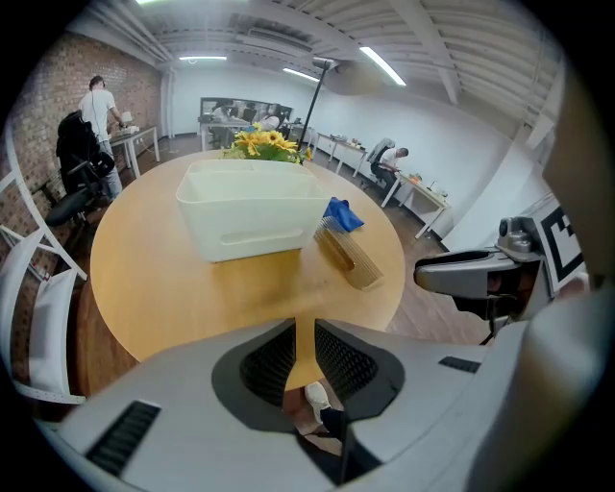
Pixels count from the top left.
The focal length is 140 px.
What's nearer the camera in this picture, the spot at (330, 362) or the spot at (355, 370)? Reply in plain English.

The spot at (355, 370).

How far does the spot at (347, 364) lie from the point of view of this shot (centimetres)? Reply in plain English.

That's 6.7 centimetres.

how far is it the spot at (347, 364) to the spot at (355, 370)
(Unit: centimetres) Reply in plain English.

Just about 0.7 centimetres.

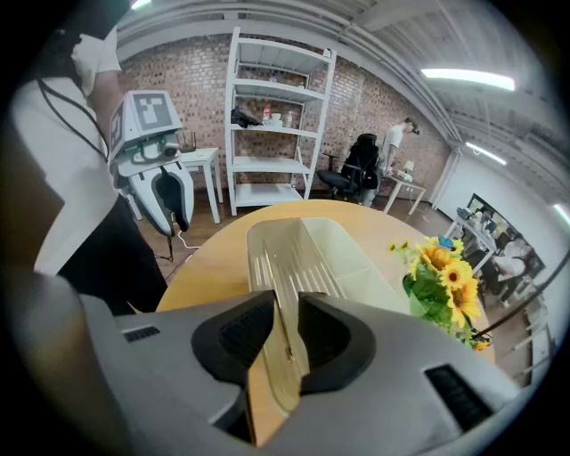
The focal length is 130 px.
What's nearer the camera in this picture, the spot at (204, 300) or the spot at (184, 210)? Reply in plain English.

The spot at (184, 210).

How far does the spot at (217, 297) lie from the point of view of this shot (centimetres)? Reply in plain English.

That's 21.1 centimetres.

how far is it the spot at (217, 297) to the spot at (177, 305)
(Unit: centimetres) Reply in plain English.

Just about 7.7 centimetres.

